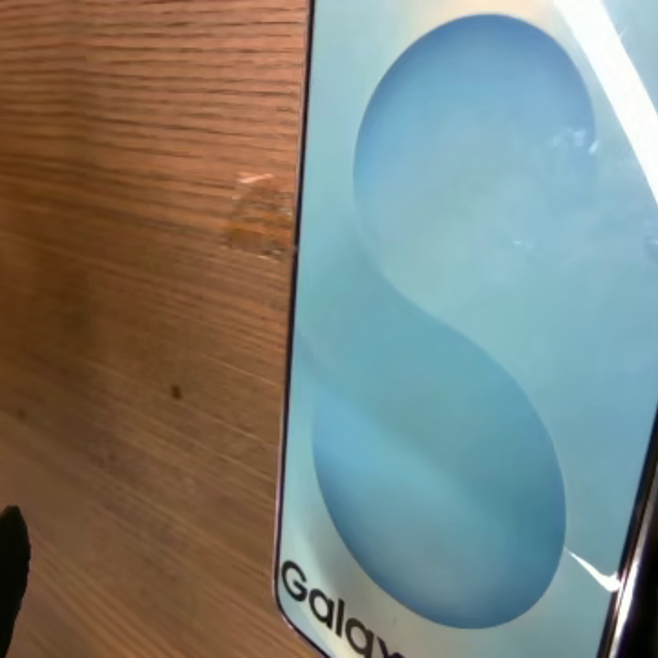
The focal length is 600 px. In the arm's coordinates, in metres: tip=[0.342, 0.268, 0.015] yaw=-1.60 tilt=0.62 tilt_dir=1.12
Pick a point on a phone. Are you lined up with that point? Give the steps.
Phone: pixel (532, 127)
Going straight down, the gripper lands at: (359, 506)
Offset right in the picture ≈ 0.027 m
Offset up in the picture ≈ 0.063 m
Picture right, in the arm's axes = (cos(yaw), sin(yaw)) = (cos(-1.60), sin(-1.60)) = (-0.029, -1.000)
Picture up, in the arm's axes = (-sin(yaw), cos(yaw)) = (1.000, -0.029)
Move = offset right * picture right + offset up * picture up = 0.027 * (-0.029, -1.000) + 0.063 * (1.000, -0.029) = (0.062, -0.029) m
Goal = tip + move = (0.342, 0.268) + (0.062, -0.029) = (0.404, 0.239) m
Length of the move = sqrt(0.062^2 + (-0.029)^2) = 0.068 m
Lined up (within 0.02 m)? 0.068 >= 0.02, so no
